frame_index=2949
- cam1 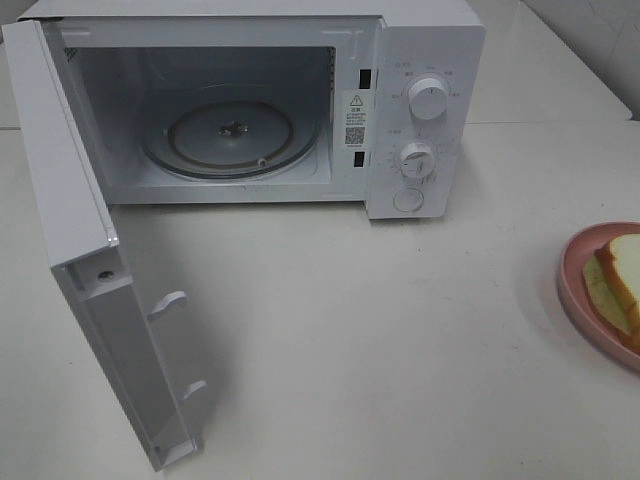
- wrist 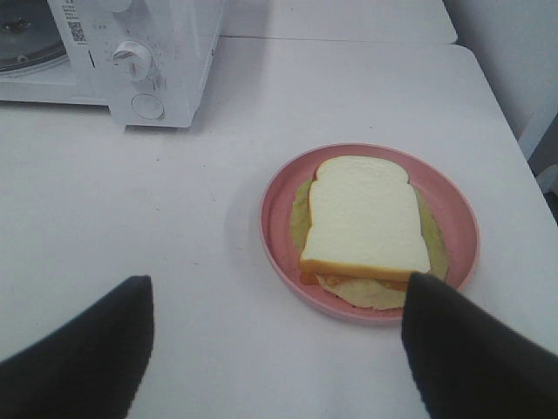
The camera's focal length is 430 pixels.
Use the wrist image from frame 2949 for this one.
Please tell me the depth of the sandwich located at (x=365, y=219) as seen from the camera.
39.3 centimeters
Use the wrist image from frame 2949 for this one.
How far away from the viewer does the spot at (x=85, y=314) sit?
9.4 centimeters
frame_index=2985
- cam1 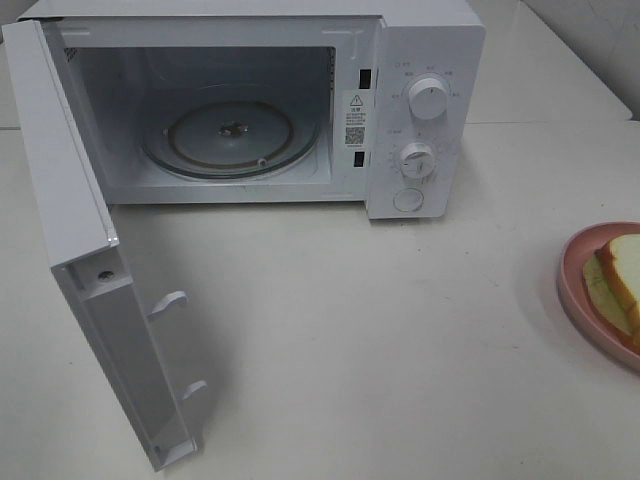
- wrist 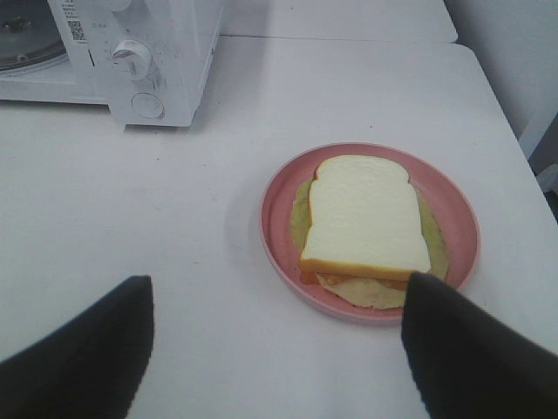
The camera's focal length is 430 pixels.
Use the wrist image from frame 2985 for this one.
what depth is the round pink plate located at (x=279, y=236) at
43.1 centimeters
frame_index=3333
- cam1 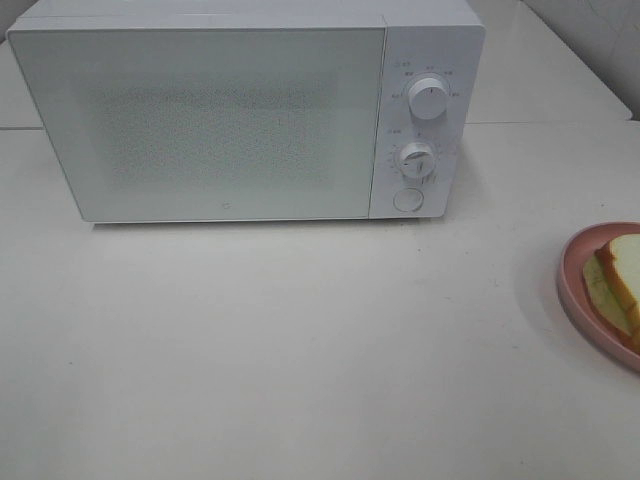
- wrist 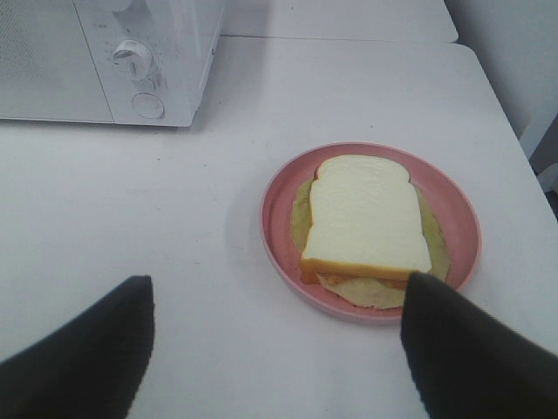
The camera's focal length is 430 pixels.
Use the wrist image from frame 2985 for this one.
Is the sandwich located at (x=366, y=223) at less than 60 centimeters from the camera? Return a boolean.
true
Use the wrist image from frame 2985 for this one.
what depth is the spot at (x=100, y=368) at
8.7 centimeters
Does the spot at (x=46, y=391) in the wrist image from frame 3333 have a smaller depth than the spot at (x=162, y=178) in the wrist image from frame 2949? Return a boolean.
true
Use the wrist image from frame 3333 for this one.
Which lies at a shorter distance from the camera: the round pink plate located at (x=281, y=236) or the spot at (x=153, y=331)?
the spot at (x=153, y=331)
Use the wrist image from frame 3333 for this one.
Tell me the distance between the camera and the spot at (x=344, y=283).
38.3 centimeters
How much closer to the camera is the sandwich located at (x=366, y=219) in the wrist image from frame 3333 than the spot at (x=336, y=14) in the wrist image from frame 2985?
36.3 centimeters
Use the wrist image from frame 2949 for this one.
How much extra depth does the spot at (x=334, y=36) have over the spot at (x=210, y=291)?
31.0 centimeters
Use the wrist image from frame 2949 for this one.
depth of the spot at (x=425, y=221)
40.7 centimeters
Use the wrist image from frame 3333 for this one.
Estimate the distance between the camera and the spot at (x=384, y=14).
75.4 centimeters
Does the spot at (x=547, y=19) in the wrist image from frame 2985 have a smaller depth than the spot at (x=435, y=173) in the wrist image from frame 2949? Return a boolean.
false
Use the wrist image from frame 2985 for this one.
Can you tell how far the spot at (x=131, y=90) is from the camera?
48.9 centimeters
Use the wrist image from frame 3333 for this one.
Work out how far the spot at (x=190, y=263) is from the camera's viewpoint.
41.8 centimeters
